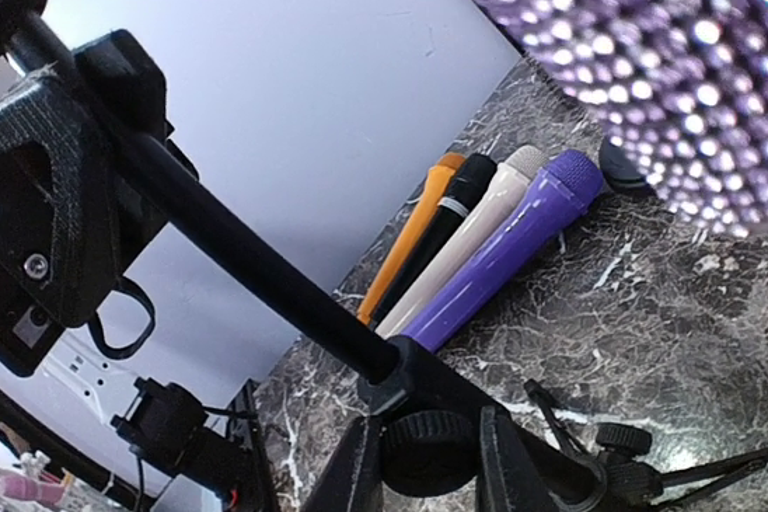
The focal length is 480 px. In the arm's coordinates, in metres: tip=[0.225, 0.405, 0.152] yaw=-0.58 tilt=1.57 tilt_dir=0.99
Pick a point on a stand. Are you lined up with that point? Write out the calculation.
Stand: pixel (432, 434)
Where the gripper would land if it went straight down: (428, 437)
Offset right in the picture ≈ 0.004 m
Offset up in the picture ≈ -0.003 m
Picture right, in the arm's axes = (cos(yaw), sin(yaw)) = (cos(-0.58), sin(-0.58)) = (0.836, -0.548)
Picture up, in the arm's axes = (-sin(yaw), cos(yaw)) = (0.548, 0.836)
Move = offset right × picture right + offset up × picture up = 0.004 × (0.836, -0.548) + (-0.003) × (0.548, 0.836) = (0.002, -0.005) m
Target = tip + move = (0.225, 0.405) + (0.002, -0.005) = (0.227, 0.400) m
Length of the move = √(0.002² + (-0.005)²) = 0.005 m
Lined up (within 0.02 m)? 0.005 < 0.02, so yes
